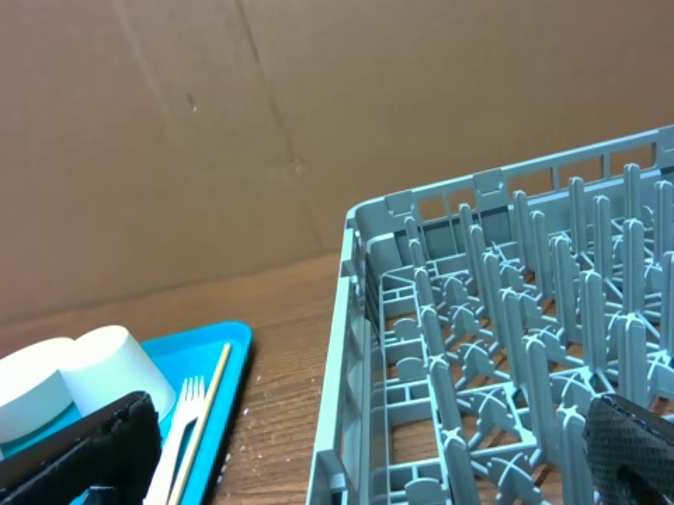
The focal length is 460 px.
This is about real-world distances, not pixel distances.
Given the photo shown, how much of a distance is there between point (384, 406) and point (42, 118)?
57.6 centimetres

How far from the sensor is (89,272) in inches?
28.26

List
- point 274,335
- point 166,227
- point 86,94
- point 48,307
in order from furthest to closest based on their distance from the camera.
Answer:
point 48,307, point 166,227, point 86,94, point 274,335

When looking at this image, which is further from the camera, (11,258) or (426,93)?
(11,258)

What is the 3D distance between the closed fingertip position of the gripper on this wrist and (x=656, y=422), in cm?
5.2

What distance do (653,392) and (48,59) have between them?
0.712 metres

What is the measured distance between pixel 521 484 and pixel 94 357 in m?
0.340

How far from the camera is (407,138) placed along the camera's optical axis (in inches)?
22.52

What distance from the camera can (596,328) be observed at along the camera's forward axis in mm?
283

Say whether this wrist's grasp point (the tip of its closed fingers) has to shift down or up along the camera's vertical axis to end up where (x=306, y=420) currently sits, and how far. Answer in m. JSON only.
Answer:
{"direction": "down", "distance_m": 0.101}

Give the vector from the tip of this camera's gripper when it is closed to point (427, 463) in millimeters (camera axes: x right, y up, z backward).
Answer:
(47, -91, -171)

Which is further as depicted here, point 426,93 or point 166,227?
point 166,227

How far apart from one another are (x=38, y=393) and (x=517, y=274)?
46.7 centimetres

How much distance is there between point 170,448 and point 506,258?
0.358 metres

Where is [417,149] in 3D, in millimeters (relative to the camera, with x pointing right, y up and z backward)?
(104, 132, -577)

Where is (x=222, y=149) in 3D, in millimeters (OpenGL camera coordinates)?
(-148, 135, -606)

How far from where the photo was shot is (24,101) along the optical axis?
0.608 meters

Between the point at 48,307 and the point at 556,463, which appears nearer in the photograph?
the point at 556,463

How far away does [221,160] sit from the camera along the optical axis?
0.613m

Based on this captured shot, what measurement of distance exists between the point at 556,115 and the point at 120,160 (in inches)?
22.38

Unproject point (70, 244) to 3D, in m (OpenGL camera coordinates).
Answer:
(-0.390, 0.011, -0.699)

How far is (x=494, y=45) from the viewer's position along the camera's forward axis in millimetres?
513

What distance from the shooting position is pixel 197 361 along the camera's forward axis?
1.630ft

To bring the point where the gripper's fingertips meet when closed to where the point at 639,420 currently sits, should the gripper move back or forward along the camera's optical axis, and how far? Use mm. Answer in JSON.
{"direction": "back", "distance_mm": 20}

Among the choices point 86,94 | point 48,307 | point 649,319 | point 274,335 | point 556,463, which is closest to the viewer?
point 556,463

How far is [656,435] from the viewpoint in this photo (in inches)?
2.73

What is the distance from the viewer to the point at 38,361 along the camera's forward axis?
0.501 metres
